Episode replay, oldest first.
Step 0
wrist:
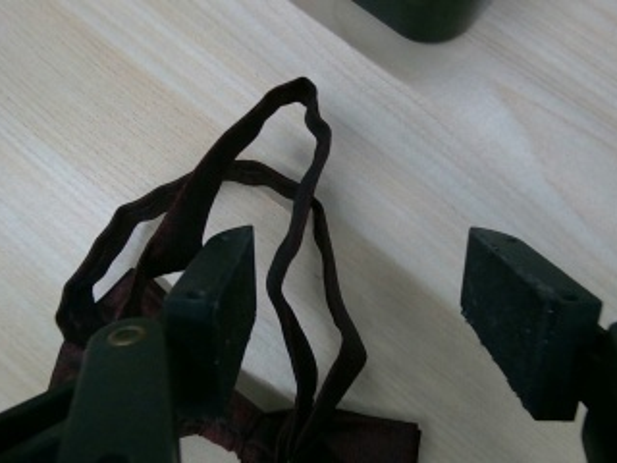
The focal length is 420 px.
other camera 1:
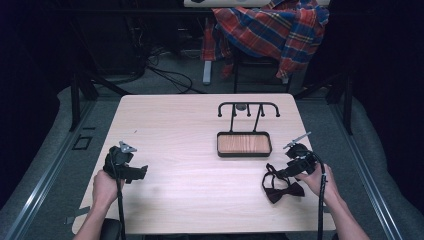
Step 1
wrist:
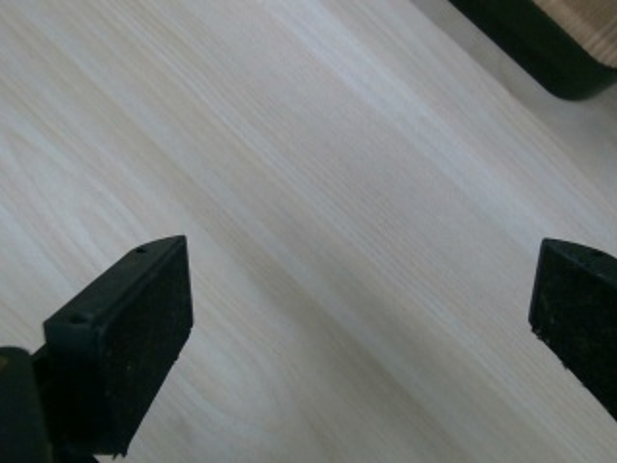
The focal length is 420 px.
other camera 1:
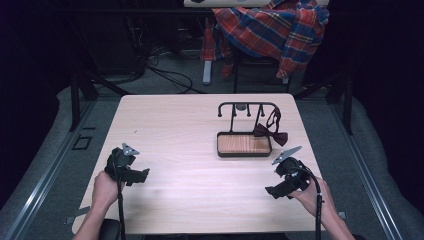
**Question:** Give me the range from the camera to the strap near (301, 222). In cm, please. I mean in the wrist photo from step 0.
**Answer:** 14.7 centimeters

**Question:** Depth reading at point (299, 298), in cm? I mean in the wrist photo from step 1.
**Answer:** 18.4 centimeters

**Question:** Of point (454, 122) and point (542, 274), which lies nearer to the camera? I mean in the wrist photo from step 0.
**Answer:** Point (542, 274)

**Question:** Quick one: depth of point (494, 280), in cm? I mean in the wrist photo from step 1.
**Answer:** 18.4 centimeters

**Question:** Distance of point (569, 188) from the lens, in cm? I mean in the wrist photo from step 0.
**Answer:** 13.9 centimeters

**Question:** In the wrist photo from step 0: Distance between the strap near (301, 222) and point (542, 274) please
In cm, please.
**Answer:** 8.6 centimeters

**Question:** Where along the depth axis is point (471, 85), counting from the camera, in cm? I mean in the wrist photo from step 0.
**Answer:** 14.5 centimeters

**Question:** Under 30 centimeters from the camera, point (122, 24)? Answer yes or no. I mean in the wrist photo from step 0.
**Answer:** Yes

